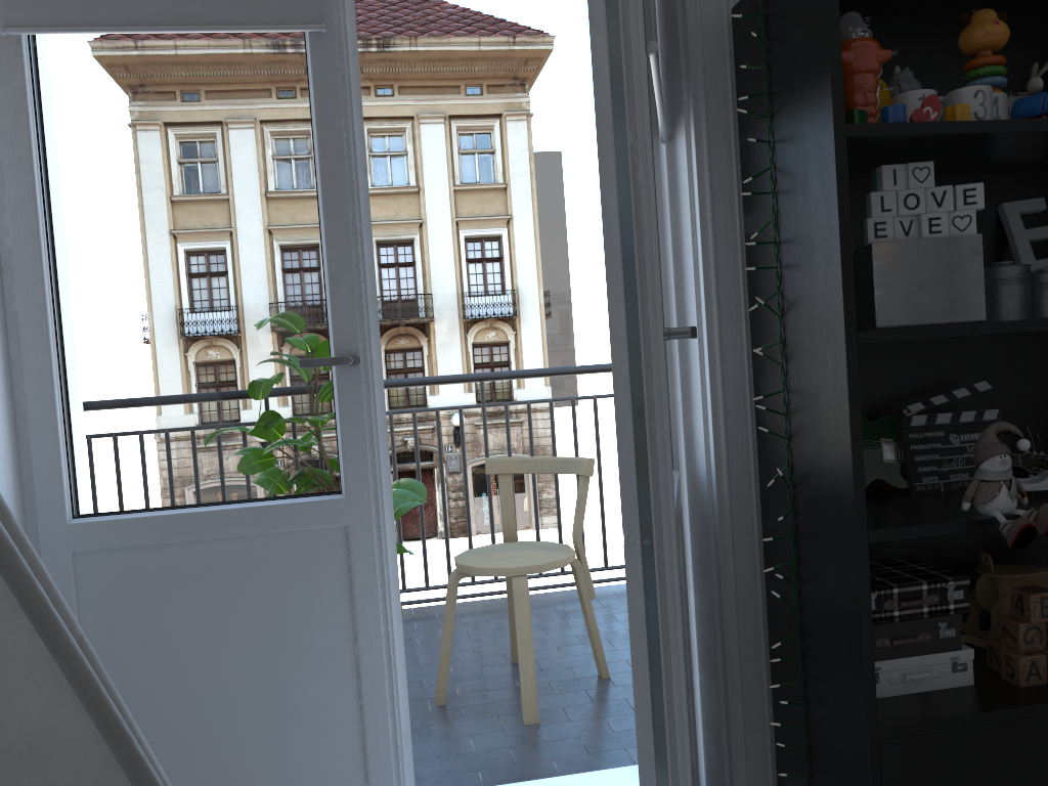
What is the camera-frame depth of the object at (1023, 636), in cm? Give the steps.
Edge pixels: (1001, 634), (1045, 634)
Actual size across the view ≈ 7.5 cm
Size in the image = 1045 − 1001 = 44 px
Focal length ≈ 910 px
Distance = focal length × actual size ÷ size in the image = 910 × 7.5 ÷ 44 = 155.1 cm
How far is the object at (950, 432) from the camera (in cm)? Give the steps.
Edge pixels: (960, 388), (960, 490)
Actual size across the view ≈ 18.9 cm
Size in the image = 490 − 388 = 102 px
Distance = focal length × actual size ÷ size in the image = 910 × 18.9 ÷ 102 = 168.6 cm
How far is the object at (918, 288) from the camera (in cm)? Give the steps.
Edge pixels: (855, 286), (983, 277)
Actual size across the view ≈ 21.0 cm
Size in the image = √((983 − 855)² + (286 − 277)²) = 128 px
Distance = focal length × actual size ÷ size in the image = 910 × 21.0 ÷ 128 = 149.3 cm
